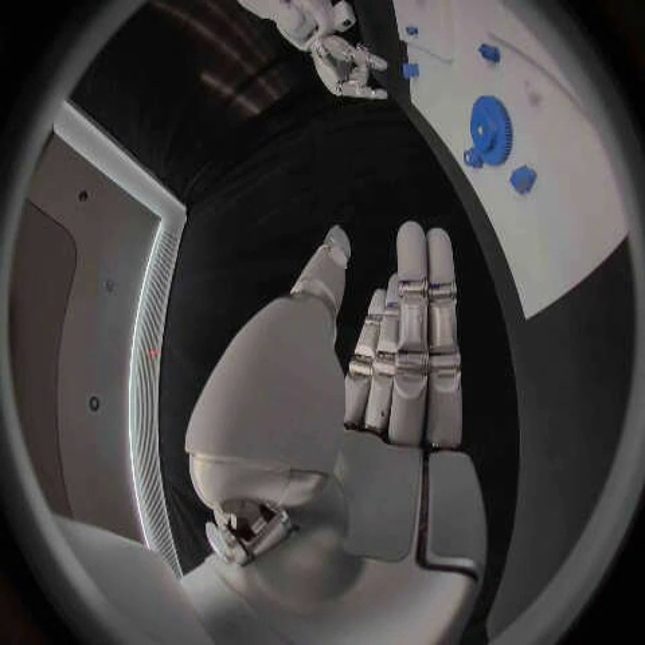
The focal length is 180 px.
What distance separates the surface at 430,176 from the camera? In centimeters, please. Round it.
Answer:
59 cm
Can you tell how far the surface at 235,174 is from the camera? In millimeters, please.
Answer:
1077 mm
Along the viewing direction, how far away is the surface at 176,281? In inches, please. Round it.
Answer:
42 in
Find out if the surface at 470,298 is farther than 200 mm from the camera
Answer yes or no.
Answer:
Yes
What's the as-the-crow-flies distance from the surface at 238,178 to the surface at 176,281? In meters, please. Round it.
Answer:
0.76 m
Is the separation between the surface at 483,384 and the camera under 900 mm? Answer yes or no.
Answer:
Yes
